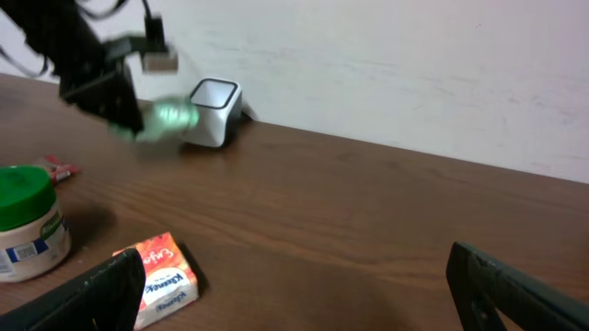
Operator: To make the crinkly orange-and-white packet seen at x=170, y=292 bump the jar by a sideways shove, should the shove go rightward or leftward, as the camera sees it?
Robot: leftward
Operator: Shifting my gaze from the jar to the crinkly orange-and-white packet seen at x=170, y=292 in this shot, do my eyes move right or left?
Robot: right
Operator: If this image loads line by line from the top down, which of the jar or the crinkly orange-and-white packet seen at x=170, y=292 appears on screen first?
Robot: the jar
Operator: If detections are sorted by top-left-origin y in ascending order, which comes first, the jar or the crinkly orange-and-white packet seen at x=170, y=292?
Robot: the jar
